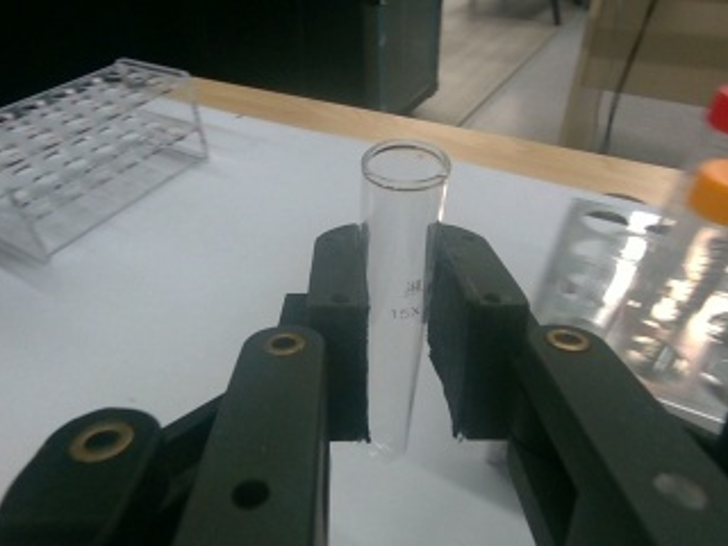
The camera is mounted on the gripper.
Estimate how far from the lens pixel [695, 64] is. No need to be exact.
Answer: About 1.19 m from the camera.
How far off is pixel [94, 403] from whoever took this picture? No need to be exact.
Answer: The depth is 0.24 m.
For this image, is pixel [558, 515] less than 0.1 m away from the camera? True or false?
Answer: true
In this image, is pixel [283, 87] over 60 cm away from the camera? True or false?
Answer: true
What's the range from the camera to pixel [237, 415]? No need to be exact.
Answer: Close to 0.06 m.
